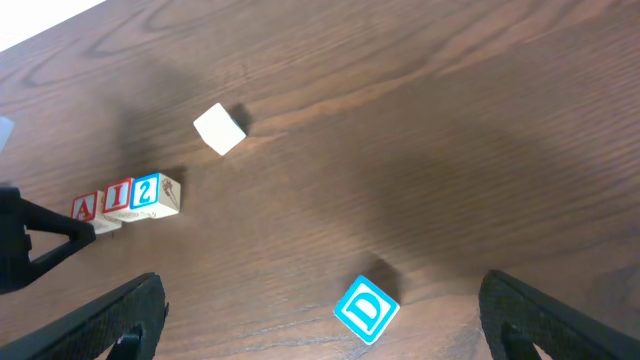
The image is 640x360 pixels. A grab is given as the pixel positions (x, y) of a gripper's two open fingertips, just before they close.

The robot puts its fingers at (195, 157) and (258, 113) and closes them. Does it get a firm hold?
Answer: Yes

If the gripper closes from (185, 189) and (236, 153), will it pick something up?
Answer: No

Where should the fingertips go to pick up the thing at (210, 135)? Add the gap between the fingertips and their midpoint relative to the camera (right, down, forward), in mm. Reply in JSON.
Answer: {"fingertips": [[203, 150], [247, 116]], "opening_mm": 53, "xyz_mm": [-87, -43, 310]}

